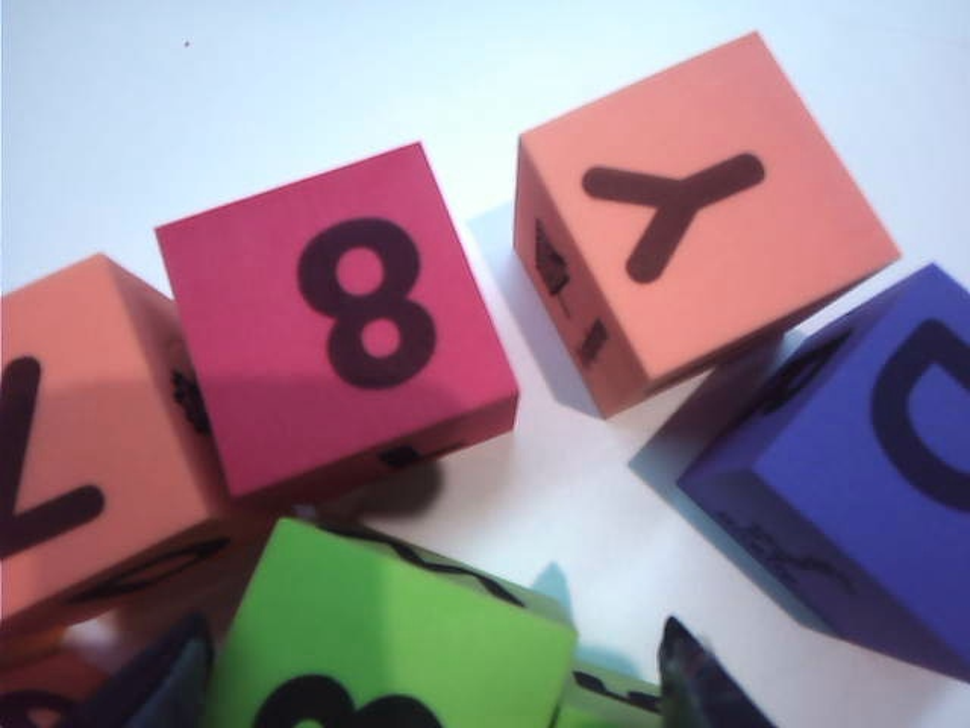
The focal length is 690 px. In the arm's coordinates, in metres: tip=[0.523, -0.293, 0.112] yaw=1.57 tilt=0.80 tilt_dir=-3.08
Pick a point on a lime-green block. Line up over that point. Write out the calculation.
Lime-green block: at (397, 639)
Going straight down, the gripper lands at: (441, 634)
Offset right in the picture ≈ -0.007 m
Offset up in the picture ≈ -0.001 m
Picture right, in the arm's axes = (cos(yaw), sin(yaw)) = (cos(1.57), sin(1.57)) = (0.001, 1.000)
Picture up, in the arm's axes = (-sin(yaw), cos(yaw)) = (-1.000, 0.001)
Move = offset right * picture right + offset up * picture up = -0.007 * (0.001, 1.000) + (-0.001) * (-1.000, 0.001) = (0.001, -0.007) m
Goal = tip + move = (0.523, -0.293) + (0.001, -0.007) = (0.524, -0.300) m
Length of the move = sqrt(0.001^2 + (-0.007)^2) = 0.007 m
Lined up to begin with (within 0.02 m)? 0.007 < 0.02, so yes
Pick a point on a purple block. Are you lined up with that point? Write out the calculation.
Purple block: at (849, 457)
Going straight down, the gripper lands at: (441, 634)
Offset right in the picture ≈ 0.065 m
Offset up in the picture ≈ 0.028 m
Picture right, in the arm's axes = (cos(yaw), sin(yaw)) = (cos(1.57), sin(1.57)) = (0.001, 1.000)
Picture up, in the arm's axes = (-sin(yaw), cos(yaw)) = (-1.000, 0.001)
Move = offset right * picture right + offset up * picture up = 0.065 * (0.001, 1.000) + 0.028 * (-1.000, 0.001) = (-0.028, 0.065) m
Goal = tip + move = (0.523, -0.293) + (-0.028, 0.065) = (0.495, -0.228) m
Length of the move = sqrt((-0.028)^2 + 0.065^2) = 0.071 m
Lined up (within 0.02 m)? 0.071 >= 0.02, so no
